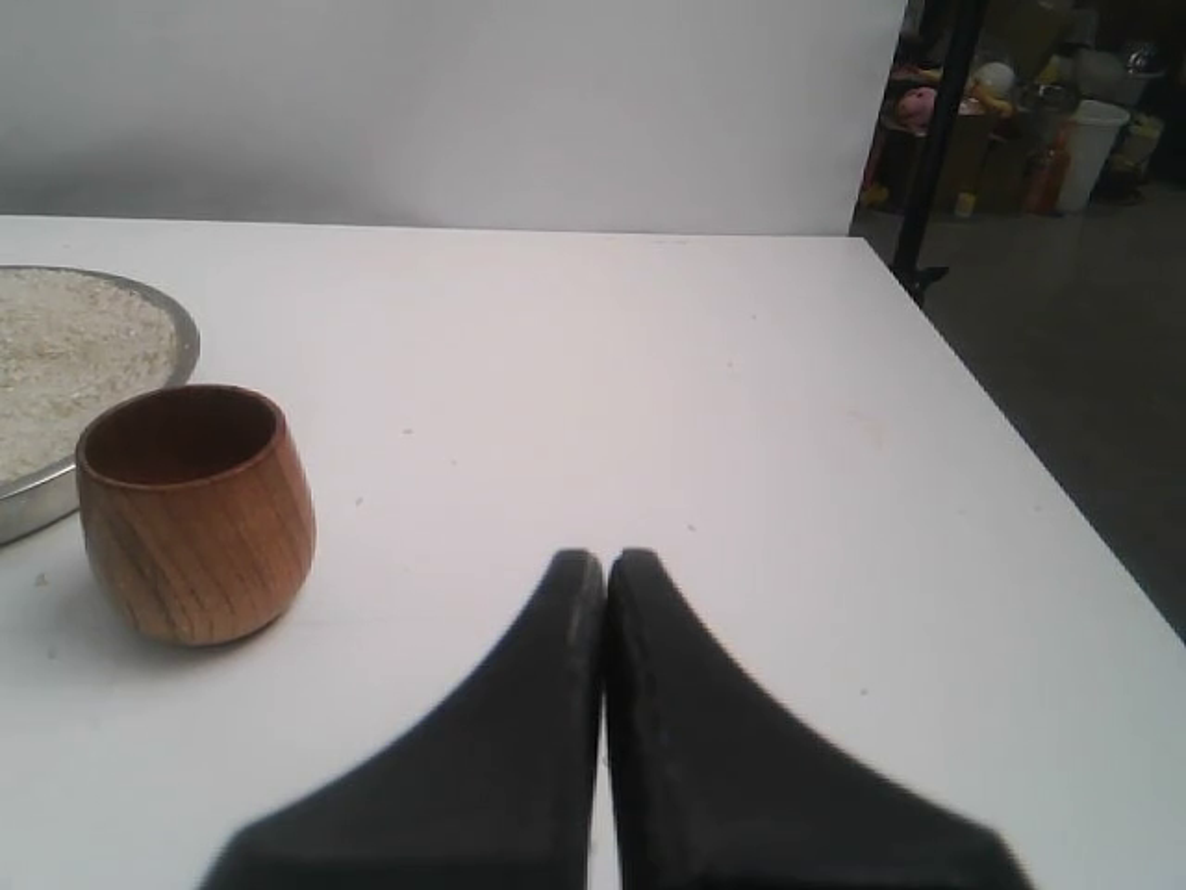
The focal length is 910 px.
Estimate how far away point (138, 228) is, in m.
0.65
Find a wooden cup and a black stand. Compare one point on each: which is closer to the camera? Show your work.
Wooden cup: at (199, 533), depth ≈ 30.1 cm
Black stand: at (912, 217), depth ≈ 76.4 cm
Compare the depths: 30.1 < 76.4
Closer: wooden cup
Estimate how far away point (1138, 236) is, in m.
3.18
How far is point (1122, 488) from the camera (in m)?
1.90
